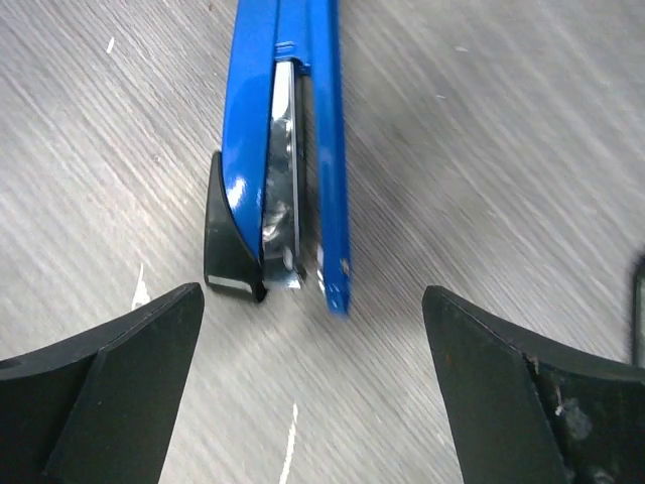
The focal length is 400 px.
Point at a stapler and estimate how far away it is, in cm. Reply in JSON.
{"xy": [285, 39], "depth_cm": 15.6}
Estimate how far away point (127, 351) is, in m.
0.093
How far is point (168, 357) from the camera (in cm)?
11.9
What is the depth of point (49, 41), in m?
0.191
